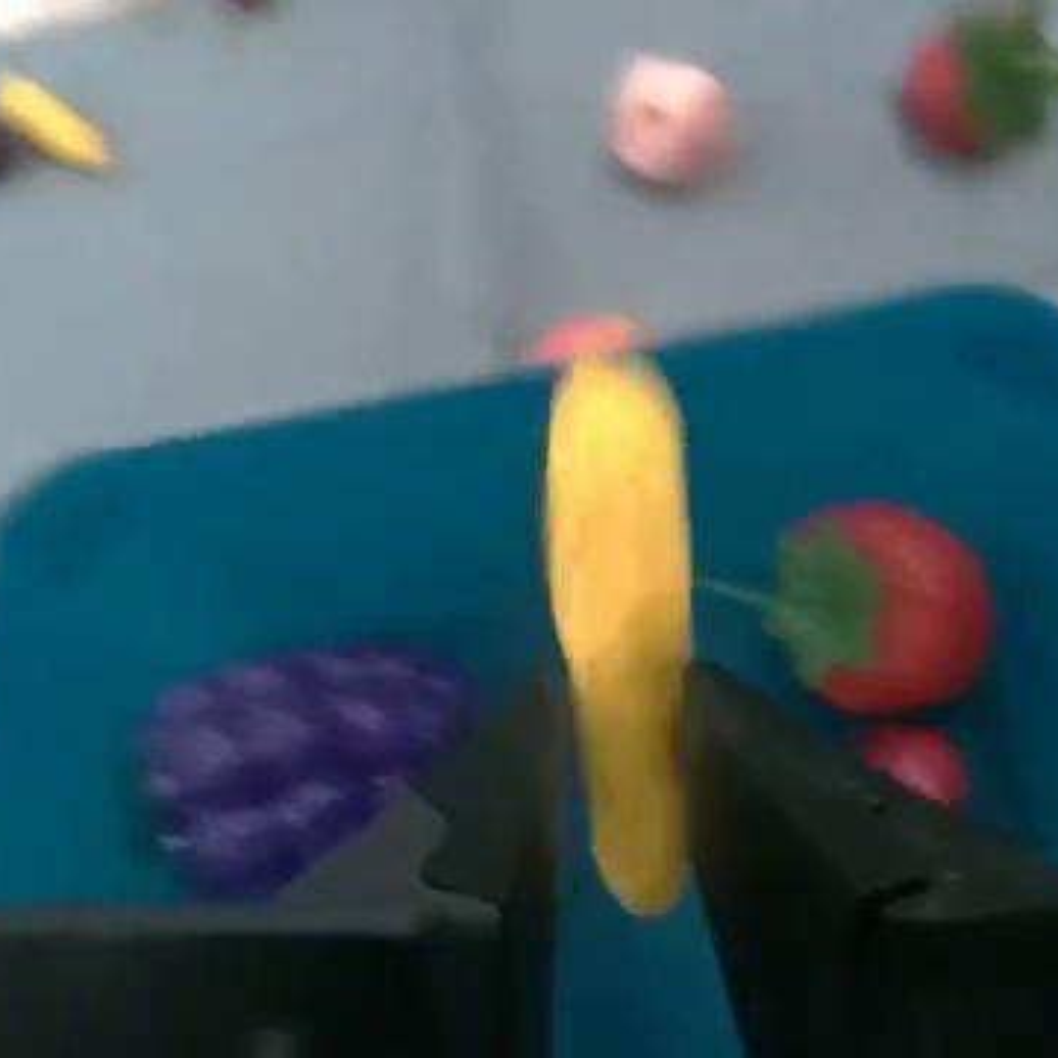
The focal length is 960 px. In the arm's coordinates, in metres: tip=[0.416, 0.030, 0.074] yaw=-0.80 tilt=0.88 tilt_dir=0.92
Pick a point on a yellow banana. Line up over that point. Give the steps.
Yellow banana: pixel (612, 662)
Spot straight below the gripper: (621, 697)
Error right in the picture ≈ 0.001 m
Error up in the picture ≈ 0.001 m
Picture right, in the arm's axes = (cos(yaw), sin(yaw)) = (cos(-0.80), sin(-0.80)) = (0.697, -0.717)
Picture up, in the arm's axes = (-sin(yaw), cos(yaw)) = (0.717, 0.697)
Move = error right × picture right + error up × picture up = 0.001 × (0.697, -0.717) + 0.001 × (0.717, 0.697) = (0.001, 0.000) m
Goal = tip + move = (0.416, 0.030) + (0.001, 0.000) = (0.417, 0.030) m
Distance to move = √(0.001² + 0.000²) = 0.001 m
Lined up before moving (within 0.02 m)? 0.001 < 0.02, so yes
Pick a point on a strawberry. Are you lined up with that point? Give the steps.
Strawberry: pixel (886, 603)
Spot straight below the gripper: (621, 697)
Error right in the picture ≈ 0.042 m
Error up in the picture ≈ 0.032 m
Picture right, in the arm's axes = (cos(yaw), sin(yaw)) = (cos(-0.80), sin(-0.80)) = (0.697, -0.717)
Picture up, in the arm's axes = (-sin(yaw), cos(yaw)) = (0.717, 0.697)
Move = error right × picture right + error up × picture up = 0.042 × (0.697, -0.717) + 0.032 × (0.717, 0.697) = (0.052, -0.008) m
Goal = tip + move = (0.416, 0.030) + (0.052, -0.008) = (0.468, 0.022) m
Distance to move = √(0.052² + (-0.008)²) = 0.053 m
Lined up (within 0.02 m)? 0.053 ≥ 0.02, so no
